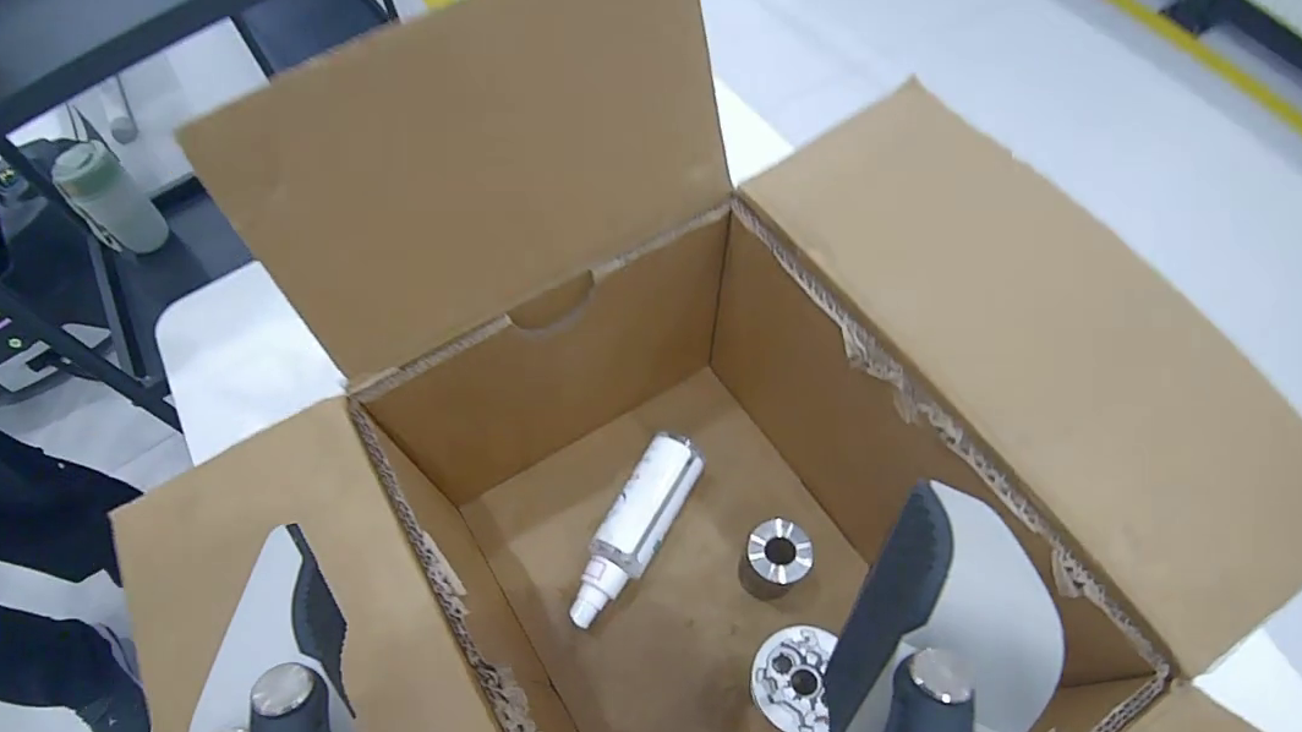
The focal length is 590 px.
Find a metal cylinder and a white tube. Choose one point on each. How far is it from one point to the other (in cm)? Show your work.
Metal cylinder: pixel (775, 557), depth: about 36.1 cm
White tube: pixel (623, 547), depth: about 36.1 cm
Gap across the image: about 9.2 cm
Depth gap = 36.1 - 36.1 = 0.0 cm
Distance = sqrt(gap across the image^2 + depth gap^2) = sqrt(9.2^2 + 0.0^2) = 9.2 cm
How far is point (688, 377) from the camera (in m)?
0.449
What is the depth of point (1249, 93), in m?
1.428
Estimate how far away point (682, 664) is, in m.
0.370
